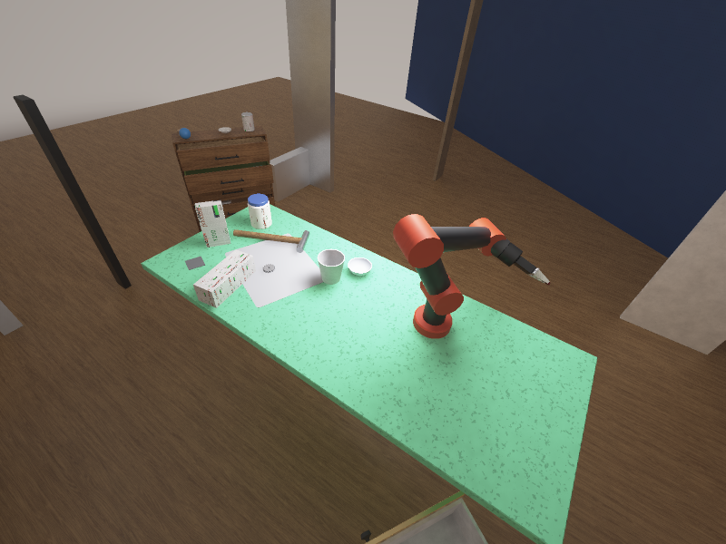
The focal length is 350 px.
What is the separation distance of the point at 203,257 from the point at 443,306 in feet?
2.813

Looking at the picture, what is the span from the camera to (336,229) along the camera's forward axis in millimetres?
2914

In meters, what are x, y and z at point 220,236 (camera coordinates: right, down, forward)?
(-0.526, -0.132, 1.284)

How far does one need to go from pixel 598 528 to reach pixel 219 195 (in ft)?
9.206

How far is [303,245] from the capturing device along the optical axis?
4.287ft

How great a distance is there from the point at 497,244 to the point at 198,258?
40.67 inches

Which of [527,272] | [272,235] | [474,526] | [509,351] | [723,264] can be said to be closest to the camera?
[474,526]

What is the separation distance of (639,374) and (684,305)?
20.35 inches

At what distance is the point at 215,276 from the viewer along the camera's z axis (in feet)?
3.547

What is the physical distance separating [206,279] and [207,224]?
26.4 centimetres

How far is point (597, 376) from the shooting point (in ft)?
6.564

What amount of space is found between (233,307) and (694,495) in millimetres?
2146

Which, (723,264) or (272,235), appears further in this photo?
(723,264)

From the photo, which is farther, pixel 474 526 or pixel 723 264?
pixel 723 264

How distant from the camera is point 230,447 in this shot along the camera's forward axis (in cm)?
159.0

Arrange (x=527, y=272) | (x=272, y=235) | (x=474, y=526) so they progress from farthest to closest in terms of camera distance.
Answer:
(x=272, y=235), (x=527, y=272), (x=474, y=526)

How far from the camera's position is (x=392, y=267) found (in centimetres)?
127.7

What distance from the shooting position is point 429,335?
3.399ft

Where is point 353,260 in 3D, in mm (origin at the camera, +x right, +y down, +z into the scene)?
(-34, -41, 1259)

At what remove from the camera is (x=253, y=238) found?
1342 mm

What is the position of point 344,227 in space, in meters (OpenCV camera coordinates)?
(-0.157, -0.380, 2.951)

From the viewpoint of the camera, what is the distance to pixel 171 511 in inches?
54.96

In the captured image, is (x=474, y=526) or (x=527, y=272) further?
(x=527, y=272)
